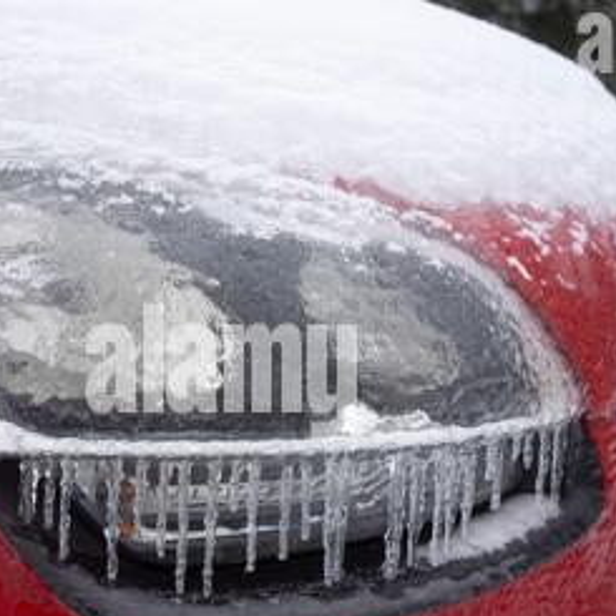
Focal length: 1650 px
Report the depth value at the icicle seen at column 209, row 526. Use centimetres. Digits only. 85.3
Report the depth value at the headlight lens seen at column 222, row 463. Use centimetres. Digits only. 84.8
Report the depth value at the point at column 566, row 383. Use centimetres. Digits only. 95.2
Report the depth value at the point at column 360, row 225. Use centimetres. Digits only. 91.1
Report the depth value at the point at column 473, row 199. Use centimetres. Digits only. 96.7
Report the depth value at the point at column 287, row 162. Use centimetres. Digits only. 92.3
